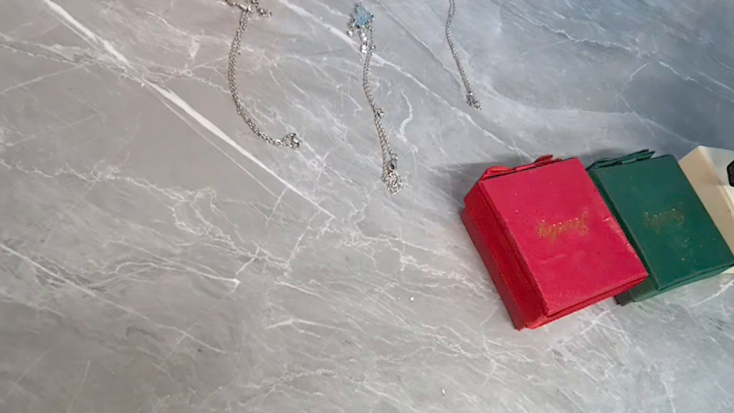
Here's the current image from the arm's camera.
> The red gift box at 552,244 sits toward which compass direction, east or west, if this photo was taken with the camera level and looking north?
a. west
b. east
b.
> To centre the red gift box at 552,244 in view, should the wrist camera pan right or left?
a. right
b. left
a.
